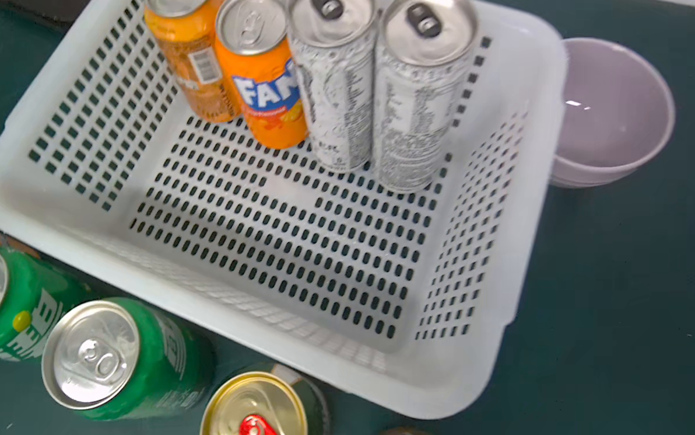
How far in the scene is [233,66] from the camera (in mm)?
282

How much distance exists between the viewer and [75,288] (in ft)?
0.859

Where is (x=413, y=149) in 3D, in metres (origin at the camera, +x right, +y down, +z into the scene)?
(0.046, -0.044, 0.296)

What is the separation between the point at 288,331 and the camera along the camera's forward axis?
0.225 metres

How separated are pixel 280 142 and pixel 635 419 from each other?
0.346 metres

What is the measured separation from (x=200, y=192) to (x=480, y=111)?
257 mm

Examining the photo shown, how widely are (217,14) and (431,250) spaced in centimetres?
23.4

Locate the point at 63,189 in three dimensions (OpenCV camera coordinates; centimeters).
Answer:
(-22.9, -2.1, 29.6)

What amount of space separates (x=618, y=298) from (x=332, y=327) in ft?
0.765

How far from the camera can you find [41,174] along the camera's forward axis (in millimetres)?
277

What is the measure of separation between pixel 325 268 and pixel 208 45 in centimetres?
19.0

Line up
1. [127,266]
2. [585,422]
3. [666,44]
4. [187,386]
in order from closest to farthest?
[127,266] → [187,386] → [585,422] → [666,44]

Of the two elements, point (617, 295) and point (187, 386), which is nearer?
point (187, 386)

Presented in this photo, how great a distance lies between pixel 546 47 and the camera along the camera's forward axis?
0.298 m

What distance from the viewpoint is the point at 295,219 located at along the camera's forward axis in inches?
14.00

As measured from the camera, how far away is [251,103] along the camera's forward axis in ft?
1.021

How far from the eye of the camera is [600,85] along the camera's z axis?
37.2cm

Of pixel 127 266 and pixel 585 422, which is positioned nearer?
pixel 127 266

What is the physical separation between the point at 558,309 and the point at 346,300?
171 mm

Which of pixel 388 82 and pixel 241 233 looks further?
pixel 241 233

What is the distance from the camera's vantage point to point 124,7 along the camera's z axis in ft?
1.051

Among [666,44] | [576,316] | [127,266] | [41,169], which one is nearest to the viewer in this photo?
[127,266]

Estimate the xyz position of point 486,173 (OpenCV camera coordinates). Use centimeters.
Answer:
(10.2, -2.9, 31.3)
